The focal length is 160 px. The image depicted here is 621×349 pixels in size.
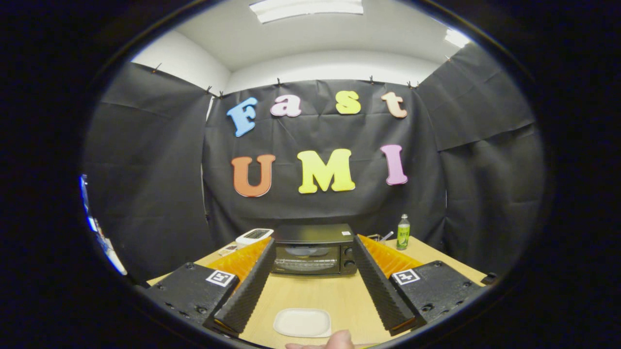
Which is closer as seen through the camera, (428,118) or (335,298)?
(335,298)

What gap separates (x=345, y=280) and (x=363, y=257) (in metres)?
0.483

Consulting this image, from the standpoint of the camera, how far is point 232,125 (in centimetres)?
112.1

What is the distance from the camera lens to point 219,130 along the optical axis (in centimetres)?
108.7

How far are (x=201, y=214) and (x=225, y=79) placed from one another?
5.370ft

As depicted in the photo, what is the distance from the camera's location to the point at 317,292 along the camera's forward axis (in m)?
0.396

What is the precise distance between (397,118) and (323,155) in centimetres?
65.9

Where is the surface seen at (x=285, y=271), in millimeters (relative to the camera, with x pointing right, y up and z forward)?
(-114, -403, 517)

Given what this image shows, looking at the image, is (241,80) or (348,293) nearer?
(348,293)

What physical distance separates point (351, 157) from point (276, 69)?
1.327 meters

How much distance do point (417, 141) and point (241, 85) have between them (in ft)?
5.609

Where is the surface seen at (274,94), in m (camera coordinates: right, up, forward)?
(-0.341, 0.840, 1.124)

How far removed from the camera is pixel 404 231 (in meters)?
0.596

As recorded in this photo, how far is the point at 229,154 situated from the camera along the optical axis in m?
1.074

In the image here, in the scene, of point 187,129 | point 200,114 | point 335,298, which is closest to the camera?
point 335,298

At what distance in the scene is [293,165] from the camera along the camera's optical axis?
1.019 m

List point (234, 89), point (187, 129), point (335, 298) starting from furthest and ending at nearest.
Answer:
point (234, 89), point (187, 129), point (335, 298)

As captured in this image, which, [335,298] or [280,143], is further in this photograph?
[280,143]

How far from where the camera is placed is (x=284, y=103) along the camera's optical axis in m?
1.102

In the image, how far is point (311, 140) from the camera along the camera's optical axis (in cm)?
104.4

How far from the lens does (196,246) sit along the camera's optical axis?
78.5cm

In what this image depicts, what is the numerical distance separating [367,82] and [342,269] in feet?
4.995

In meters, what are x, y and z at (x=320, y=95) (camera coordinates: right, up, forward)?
(0.045, 0.773, 1.081)
